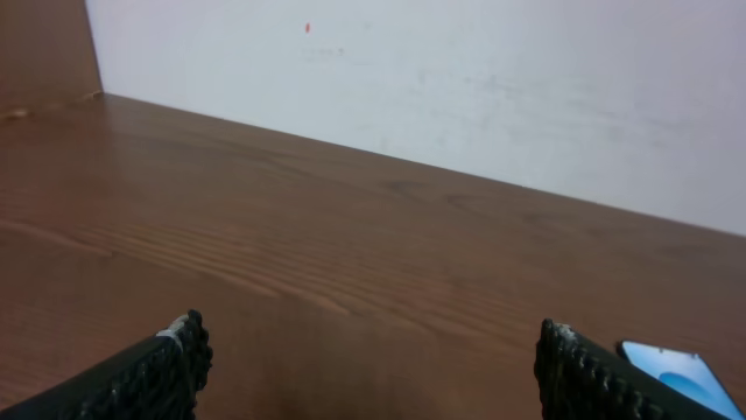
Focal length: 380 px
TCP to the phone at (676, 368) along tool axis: 15.9 cm.
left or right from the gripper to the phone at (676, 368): Right.
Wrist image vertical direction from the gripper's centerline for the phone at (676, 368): Down.
